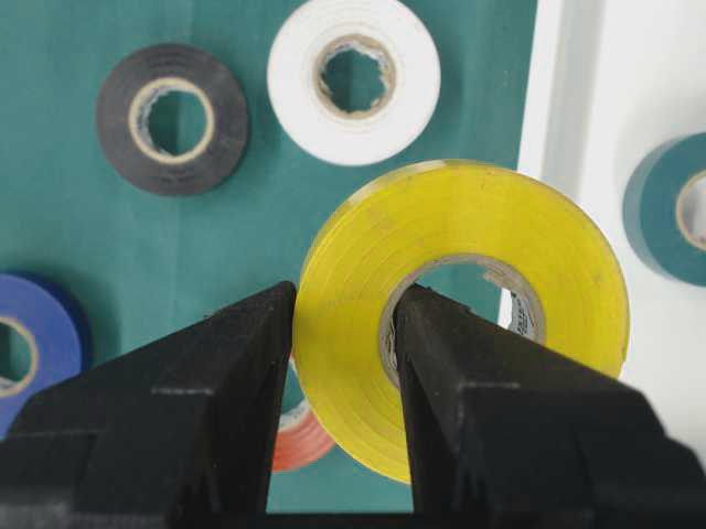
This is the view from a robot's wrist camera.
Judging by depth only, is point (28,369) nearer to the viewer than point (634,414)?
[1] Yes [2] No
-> [2] No
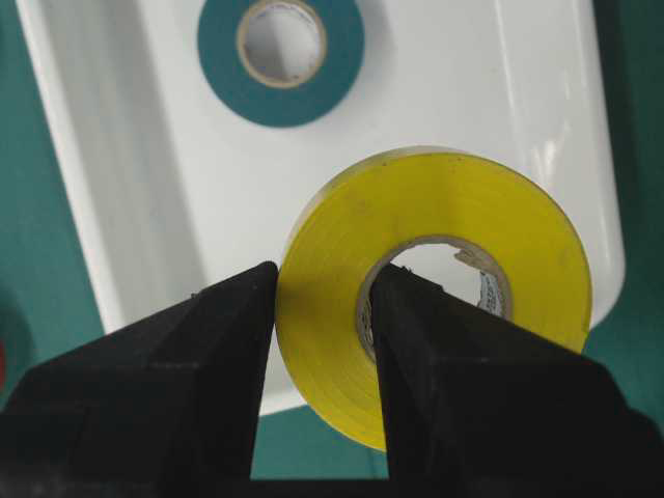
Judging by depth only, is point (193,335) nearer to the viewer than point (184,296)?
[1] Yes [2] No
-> [1] Yes
